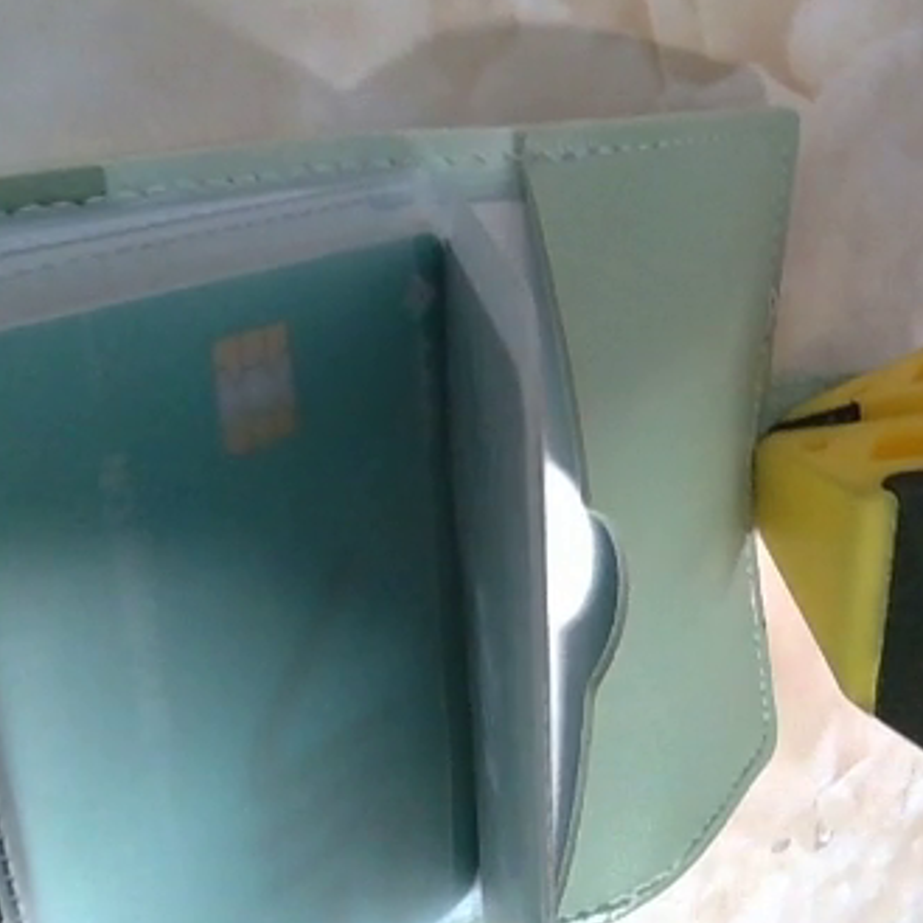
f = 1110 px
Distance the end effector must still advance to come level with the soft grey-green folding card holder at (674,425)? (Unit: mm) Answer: approx. 65 millimeters
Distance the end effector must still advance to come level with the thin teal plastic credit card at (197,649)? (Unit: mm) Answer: approx. 14 millimeters
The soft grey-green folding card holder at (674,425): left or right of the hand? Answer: right
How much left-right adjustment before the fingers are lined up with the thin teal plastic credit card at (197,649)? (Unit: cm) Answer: left by 3.2 centimeters
